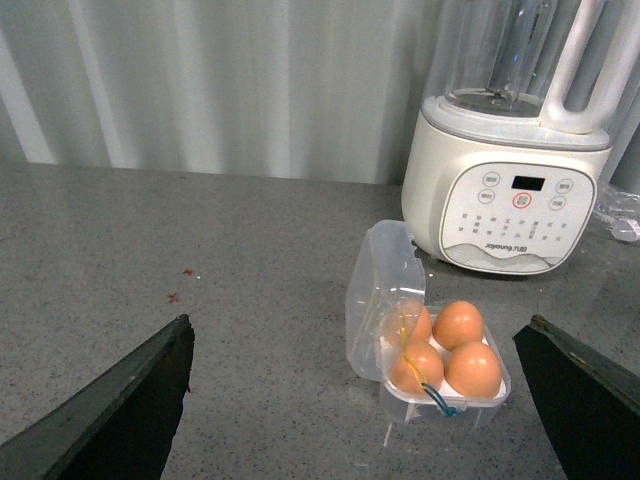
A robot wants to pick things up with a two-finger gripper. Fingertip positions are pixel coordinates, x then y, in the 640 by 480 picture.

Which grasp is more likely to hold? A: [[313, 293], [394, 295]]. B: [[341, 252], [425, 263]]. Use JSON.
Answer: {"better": "B", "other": "finger_hits_object"}

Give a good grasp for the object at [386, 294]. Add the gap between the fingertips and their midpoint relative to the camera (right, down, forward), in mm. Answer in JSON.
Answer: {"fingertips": [[345, 286], [426, 291]], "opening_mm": 59, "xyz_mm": [49, 31, 290]}

